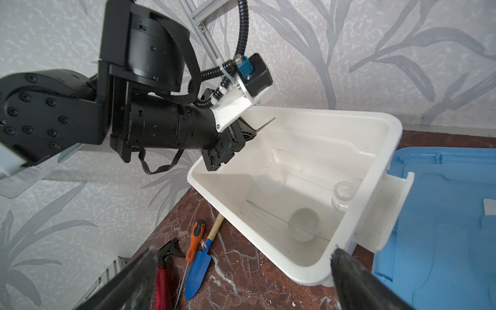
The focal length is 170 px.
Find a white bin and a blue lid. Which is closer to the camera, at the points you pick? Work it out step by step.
White bin: at (326, 146), depth ≈ 33.7 cm
Blue lid: at (434, 263), depth ≈ 24.5 cm
Compare the depths: 24.5 < 33.7
Closer: blue lid
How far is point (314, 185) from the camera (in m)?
0.412
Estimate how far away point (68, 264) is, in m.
0.536
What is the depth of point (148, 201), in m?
0.649
